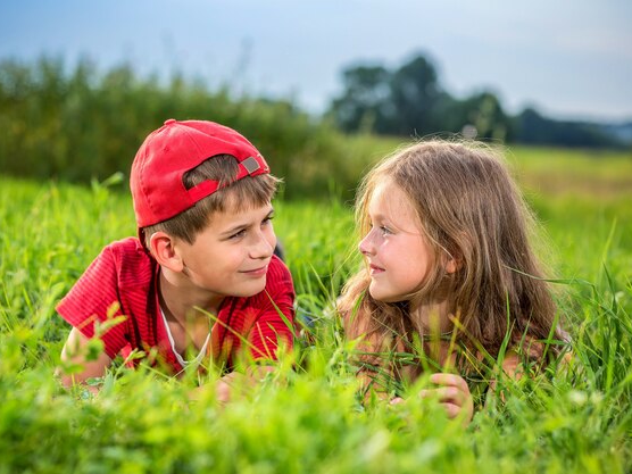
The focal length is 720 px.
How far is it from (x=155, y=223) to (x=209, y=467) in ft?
4.60

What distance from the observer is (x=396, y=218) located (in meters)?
2.76

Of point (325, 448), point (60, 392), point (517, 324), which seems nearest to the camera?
point (325, 448)

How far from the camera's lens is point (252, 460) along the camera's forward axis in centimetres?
151

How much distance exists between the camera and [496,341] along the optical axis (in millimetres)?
2754

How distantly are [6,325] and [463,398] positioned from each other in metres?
1.81

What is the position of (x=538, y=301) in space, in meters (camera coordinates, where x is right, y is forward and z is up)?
(0.87, 2.83, -0.25)

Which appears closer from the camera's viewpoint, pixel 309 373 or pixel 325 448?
pixel 325 448

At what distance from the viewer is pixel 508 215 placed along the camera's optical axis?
113 inches

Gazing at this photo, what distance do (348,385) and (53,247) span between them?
2039 millimetres

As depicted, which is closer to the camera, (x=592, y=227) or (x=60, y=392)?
(x=60, y=392)

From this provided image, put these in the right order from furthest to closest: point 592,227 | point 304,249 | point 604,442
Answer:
point 592,227, point 304,249, point 604,442

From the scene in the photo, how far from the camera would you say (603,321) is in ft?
8.10

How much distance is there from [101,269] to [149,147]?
578 millimetres

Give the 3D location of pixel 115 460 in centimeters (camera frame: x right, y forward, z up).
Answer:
(-45, 160, -50)

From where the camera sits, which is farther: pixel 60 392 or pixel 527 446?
pixel 60 392

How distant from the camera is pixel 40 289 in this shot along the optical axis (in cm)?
334

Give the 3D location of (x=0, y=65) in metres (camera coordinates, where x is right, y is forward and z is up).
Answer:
(-4.57, 10.40, 2.49)

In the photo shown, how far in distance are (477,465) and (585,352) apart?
0.92 meters

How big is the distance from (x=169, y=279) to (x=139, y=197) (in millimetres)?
409

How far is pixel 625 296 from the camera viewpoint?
3.60 meters

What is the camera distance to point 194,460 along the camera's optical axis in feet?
5.00

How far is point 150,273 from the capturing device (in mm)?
3014
